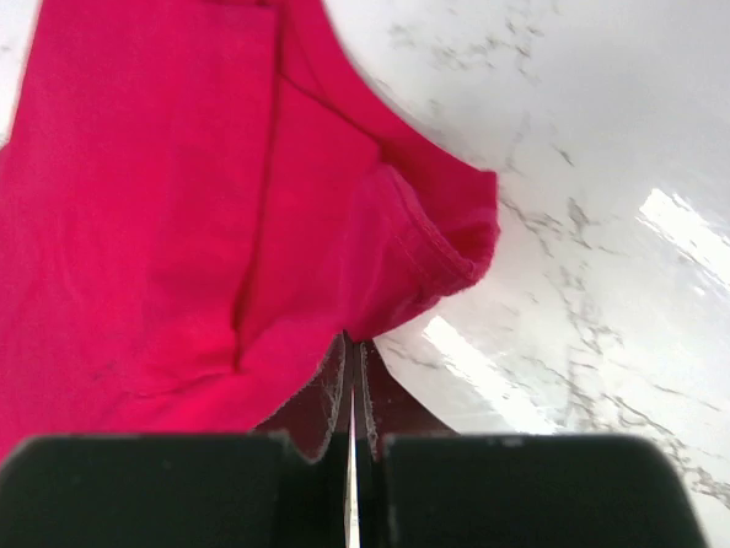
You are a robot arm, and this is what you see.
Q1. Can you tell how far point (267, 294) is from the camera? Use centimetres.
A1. approximately 22.8 cm

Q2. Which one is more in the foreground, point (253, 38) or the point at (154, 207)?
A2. point (253, 38)

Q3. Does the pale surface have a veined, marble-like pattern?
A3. Yes, it does.

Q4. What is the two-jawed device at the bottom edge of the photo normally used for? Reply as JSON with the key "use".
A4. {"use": "gripping and holding objects"}

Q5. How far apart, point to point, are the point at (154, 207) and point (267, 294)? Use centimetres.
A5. approximately 8.3 cm

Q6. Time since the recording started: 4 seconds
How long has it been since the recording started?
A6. It has been 4 seconds since the recording started.

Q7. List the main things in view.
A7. Folded fabric, gripper jaws, marble-patterned surface

